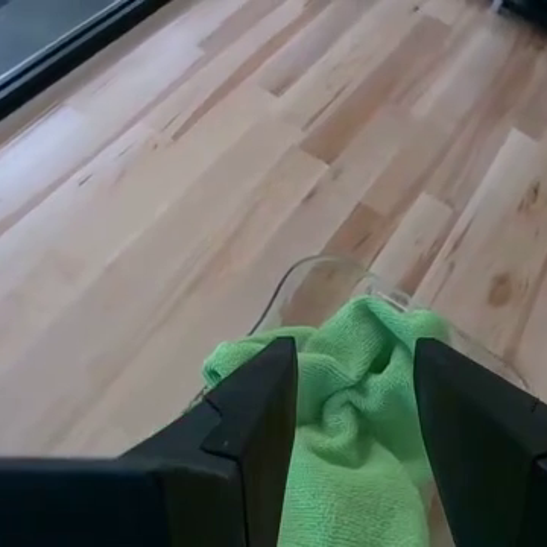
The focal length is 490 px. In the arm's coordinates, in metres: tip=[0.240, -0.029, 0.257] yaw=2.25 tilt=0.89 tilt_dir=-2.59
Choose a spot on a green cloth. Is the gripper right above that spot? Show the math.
Green cloth: pixel (359, 411)
Spot straight below the gripper: (276, 500)
Error right in the picture: about 0.041 m
Error up in the picture: about 0.039 m
Picture right, in the arm's axes = (cos(yaw), sin(yaw)) = (cos(2.25), sin(2.25)) = (-0.628, 0.778)
Picture up, in the arm's axes = (-sin(yaw), cos(yaw)) = (-0.778, -0.628)
Move = error right * picture right + error up * picture up = 0.041 * (-0.628, 0.778) + 0.039 * (-0.778, -0.628) = (-0.056, 0.007) m
New position = tip + move = (0.240, -0.029) + (-0.056, 0.007) = (0.184, -0.022) m
Length of the move = sqrt((-0.056)^2 + 0.007^2) = 0.056 m
Lined up (within 0.02 m)? 0.056 >= 0.02, so no
